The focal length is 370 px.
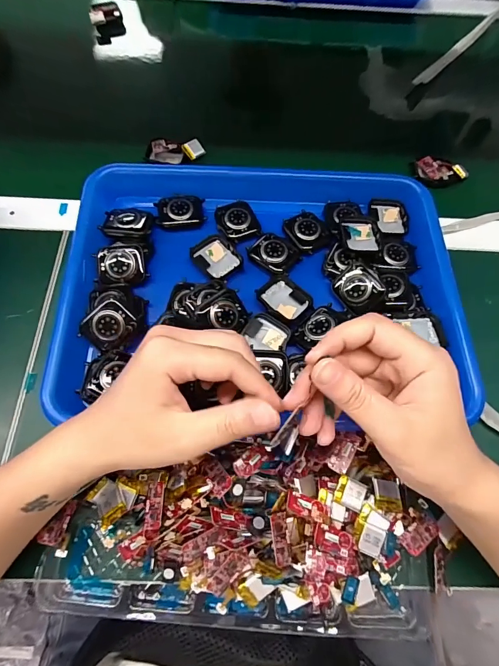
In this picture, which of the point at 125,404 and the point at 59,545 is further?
the point at 59,545

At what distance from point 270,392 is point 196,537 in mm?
108

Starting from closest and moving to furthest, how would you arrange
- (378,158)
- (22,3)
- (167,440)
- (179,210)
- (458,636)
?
(167,440)
(179,210)
(458,636)
(378,158)
(22,3)

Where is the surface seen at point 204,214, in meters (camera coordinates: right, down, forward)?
(-0.043, -0.114, 0.351)

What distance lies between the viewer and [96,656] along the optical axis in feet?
1.04

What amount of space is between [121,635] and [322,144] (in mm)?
1061

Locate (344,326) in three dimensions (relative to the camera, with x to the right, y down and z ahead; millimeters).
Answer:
(52, -3, 200)

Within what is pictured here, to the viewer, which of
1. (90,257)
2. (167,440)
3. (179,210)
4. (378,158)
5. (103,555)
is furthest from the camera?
(378,158)

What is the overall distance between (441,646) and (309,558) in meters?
0.60

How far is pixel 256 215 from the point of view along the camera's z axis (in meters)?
0.35

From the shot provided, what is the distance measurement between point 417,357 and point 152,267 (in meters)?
0.23

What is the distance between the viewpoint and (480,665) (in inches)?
23.27

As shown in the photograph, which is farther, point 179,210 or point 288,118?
point 288,118

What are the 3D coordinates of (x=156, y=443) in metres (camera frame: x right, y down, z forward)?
(-0.048, 0.057, 0.190)

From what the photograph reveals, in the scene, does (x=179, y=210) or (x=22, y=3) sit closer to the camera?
(x=179, y=210)

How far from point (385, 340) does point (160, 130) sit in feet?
3.67

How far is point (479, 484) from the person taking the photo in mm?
201

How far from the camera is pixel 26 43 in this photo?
118.8cm

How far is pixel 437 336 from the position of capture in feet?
1.00

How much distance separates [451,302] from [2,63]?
5.102 feet

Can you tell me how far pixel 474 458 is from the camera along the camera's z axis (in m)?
0.20

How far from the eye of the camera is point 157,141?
1.321 ft

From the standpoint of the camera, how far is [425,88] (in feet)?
1.58
